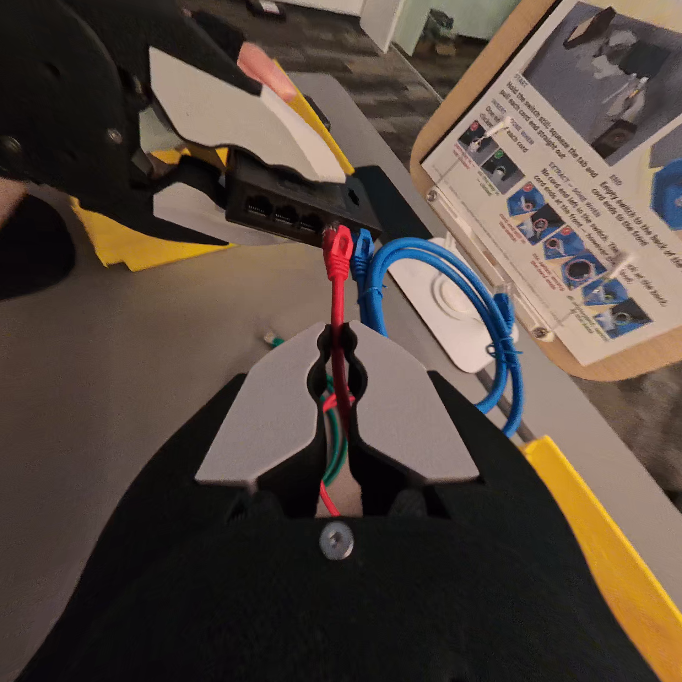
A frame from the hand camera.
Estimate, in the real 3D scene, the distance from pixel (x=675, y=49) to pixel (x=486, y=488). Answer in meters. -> 0.365 m.
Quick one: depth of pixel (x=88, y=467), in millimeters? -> 249 mm.
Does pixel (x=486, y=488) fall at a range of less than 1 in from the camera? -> No.
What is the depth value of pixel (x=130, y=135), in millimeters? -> 128 mm.
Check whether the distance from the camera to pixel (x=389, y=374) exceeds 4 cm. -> Yes.
